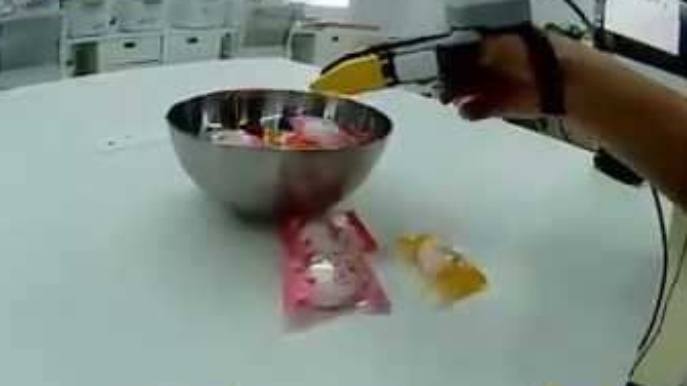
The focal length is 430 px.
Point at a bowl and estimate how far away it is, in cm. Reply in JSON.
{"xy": [259, 183], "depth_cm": 30.1}
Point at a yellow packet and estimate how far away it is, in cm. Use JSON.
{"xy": [456, 278], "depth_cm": 31.2}
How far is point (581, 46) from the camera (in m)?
0.328
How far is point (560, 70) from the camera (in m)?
0.326
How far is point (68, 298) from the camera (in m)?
0.230
